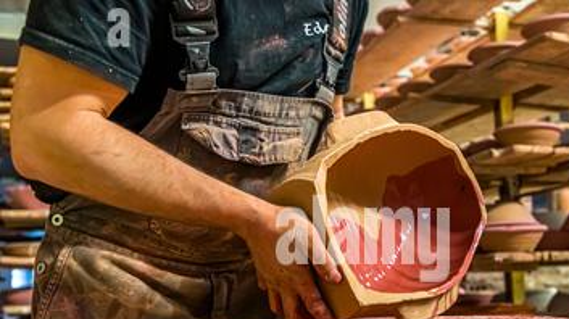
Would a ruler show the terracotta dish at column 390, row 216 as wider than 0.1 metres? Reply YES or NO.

YES

